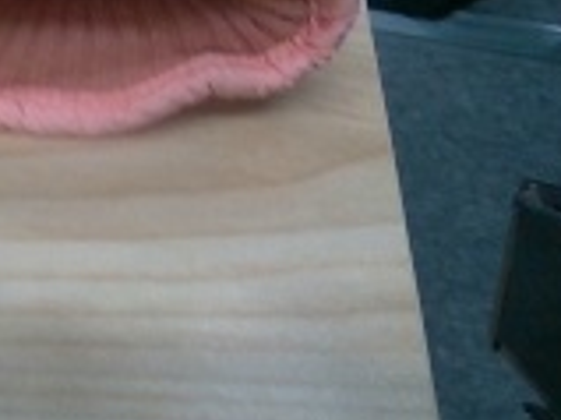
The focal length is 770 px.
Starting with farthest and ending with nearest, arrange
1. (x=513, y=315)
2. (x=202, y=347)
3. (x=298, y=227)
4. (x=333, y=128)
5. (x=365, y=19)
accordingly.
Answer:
(x=365, y=19) > (x=333, y=128) > (x=298, y=227) > (x=202, y=347) > (x=513, y=315)

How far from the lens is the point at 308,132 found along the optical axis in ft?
0.577

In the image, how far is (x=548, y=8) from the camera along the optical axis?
4.555ft

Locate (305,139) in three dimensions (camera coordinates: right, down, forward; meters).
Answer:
(0.005, -0.016, 0.175)

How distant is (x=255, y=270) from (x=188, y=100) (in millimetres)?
39

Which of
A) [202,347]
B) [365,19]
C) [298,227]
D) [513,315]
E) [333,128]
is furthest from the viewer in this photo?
[365,19]

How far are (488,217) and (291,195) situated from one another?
0.928 m

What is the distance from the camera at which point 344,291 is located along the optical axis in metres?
0.151

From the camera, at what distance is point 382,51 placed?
122.6cm

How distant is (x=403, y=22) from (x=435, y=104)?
0.605ft

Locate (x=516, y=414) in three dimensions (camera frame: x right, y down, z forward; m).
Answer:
(0.240, 0.213, 0.876)

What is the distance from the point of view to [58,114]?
0.153m

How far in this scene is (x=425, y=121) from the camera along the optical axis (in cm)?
114.4

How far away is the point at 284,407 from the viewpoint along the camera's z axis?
132 mm

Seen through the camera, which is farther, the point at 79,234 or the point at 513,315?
the point at 79,234

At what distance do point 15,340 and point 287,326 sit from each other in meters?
0.049

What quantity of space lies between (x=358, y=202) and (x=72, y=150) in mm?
61

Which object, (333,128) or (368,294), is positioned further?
(333,128)

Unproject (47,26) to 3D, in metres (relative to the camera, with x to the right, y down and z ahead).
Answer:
(-0.047, -0.038, 0.150)

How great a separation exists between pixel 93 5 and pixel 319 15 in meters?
0.046

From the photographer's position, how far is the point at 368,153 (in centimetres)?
17.7

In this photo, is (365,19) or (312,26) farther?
(365,19)

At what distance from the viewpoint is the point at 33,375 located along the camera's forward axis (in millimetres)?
123
